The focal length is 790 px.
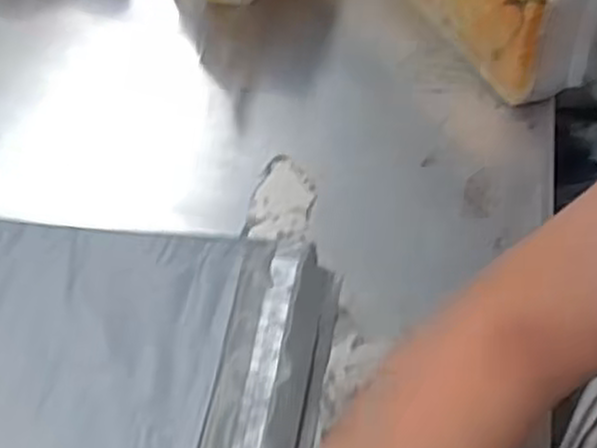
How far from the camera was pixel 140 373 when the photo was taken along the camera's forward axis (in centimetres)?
54.7

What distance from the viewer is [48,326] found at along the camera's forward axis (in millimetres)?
568

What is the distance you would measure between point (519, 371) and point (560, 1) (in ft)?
0.817

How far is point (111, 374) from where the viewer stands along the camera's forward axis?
1.800 ft

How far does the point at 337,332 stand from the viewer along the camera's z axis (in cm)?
54.3

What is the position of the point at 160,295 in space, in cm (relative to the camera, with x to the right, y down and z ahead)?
(-9.3, 4.7, 56.7)

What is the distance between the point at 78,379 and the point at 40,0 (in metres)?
0.373

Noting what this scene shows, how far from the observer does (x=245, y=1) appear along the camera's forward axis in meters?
0.654

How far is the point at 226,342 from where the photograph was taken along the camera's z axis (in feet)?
1.793

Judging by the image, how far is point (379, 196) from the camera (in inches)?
22.77

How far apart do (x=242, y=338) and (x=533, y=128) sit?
0.265 metres

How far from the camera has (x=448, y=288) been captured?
0.544 m

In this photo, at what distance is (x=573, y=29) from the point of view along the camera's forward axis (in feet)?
1.666

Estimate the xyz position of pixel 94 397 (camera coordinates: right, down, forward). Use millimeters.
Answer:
(-129, 109, 543)

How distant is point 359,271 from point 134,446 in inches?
7.07

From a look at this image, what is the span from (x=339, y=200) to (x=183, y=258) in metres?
0.117

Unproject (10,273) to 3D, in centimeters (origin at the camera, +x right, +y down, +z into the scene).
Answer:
(-19.8, 3.2, 58.3)
